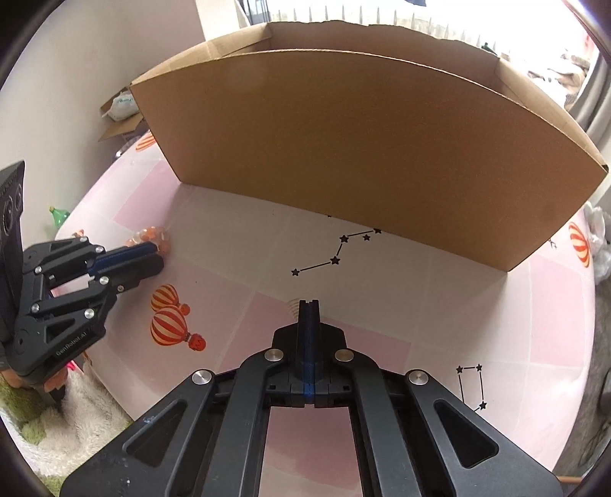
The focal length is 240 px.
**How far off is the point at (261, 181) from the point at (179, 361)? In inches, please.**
Around 5.2 inches.

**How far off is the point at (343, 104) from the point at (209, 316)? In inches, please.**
Around 5.5 inches.

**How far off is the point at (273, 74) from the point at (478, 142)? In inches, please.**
Around 3.6 inches.

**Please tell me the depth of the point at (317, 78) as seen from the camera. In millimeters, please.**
Around 76 millimeters.

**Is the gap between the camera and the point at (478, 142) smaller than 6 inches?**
Yes.

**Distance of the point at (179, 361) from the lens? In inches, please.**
Around 4.7 inches.

